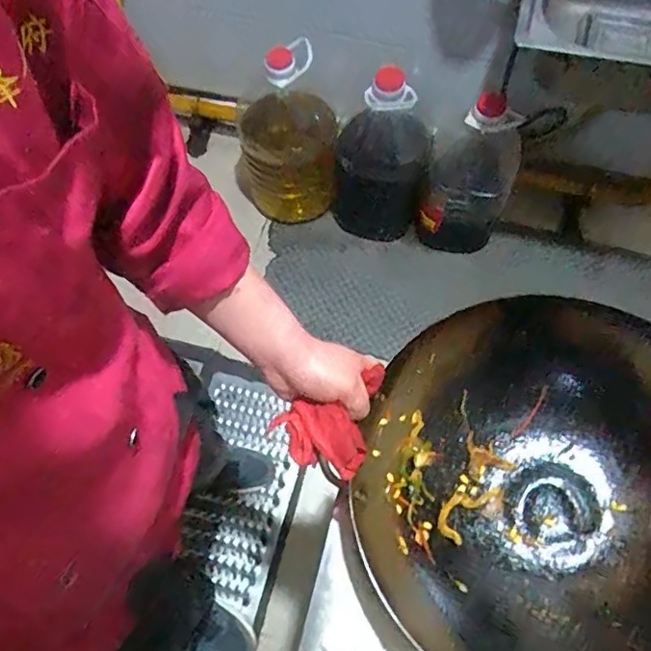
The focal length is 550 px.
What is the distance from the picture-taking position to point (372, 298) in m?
1.574

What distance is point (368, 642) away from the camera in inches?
22.13

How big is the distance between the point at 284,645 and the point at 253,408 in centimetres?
55.6

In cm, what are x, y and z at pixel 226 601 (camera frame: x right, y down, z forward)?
(-22.6, 63.1, 125.5)

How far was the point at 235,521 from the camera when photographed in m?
1.347

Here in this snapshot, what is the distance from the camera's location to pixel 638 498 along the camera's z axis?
0.589 m

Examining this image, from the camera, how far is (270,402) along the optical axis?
1.470 metres

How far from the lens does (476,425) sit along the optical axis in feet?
2.109

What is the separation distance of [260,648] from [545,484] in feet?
2.925

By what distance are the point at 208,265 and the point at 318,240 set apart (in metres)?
1.200

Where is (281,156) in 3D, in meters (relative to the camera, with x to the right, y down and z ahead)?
(-0.129, -0.496, 1.609)

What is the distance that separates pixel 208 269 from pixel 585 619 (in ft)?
1.636

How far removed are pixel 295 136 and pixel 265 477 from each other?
94.5 cm

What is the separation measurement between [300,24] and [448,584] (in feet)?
4.261

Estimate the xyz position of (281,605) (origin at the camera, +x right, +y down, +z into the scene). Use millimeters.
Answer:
(-100, 641, 1256)

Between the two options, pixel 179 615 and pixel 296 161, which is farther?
pixel 296 161

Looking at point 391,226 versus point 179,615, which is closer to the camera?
point 179,615

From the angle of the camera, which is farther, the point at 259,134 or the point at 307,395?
the point at 259,134

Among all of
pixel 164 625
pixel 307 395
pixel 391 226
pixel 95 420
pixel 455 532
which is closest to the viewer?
pixel 95 420

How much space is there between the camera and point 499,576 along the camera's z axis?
570 mm

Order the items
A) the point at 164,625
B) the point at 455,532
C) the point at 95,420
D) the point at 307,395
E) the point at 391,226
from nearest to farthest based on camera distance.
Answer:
the point at 95,420, the point at 307,395, the point at 455,532, the point at 164,625, the point at 391,226

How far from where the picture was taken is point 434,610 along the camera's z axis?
53.3 centimetres

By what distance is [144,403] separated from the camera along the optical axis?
1.332 ft
